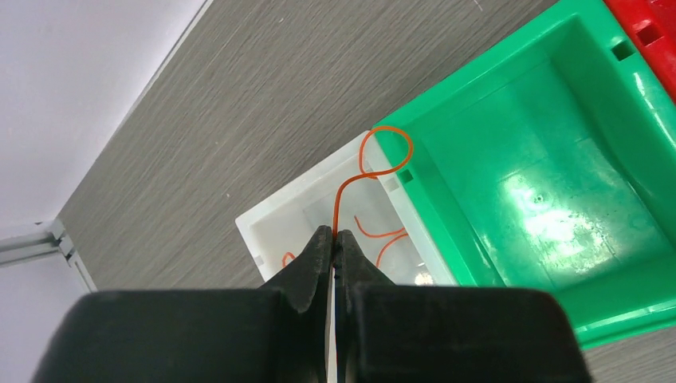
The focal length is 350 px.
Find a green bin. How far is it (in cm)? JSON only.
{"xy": [538, 175], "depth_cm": 23.4}
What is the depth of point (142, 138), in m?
0.393
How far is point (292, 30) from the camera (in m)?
0.299
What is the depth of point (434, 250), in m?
0.192
